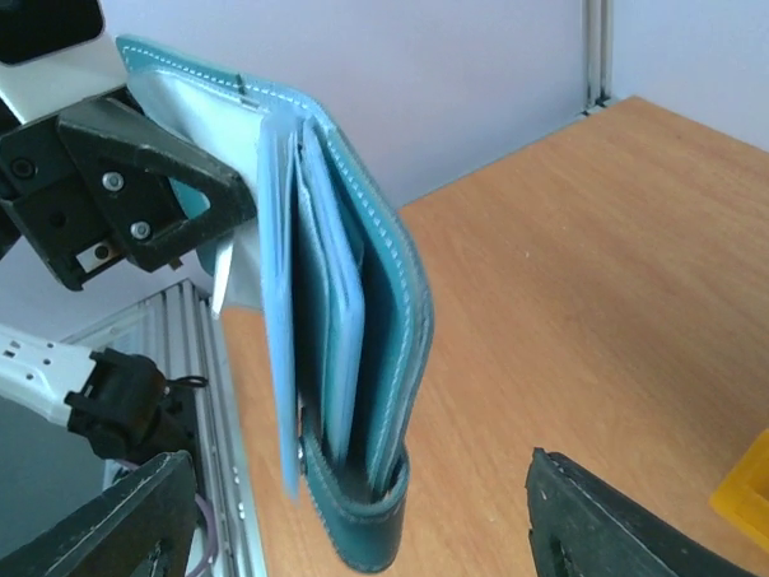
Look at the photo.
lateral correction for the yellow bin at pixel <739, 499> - Right
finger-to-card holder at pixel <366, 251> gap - 4.3 centimeters
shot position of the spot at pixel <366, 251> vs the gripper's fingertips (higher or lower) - Higher
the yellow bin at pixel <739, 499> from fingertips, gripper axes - 25.6 centimeters to the right; 19.4 centimeters down; 17.5 centimeters forward
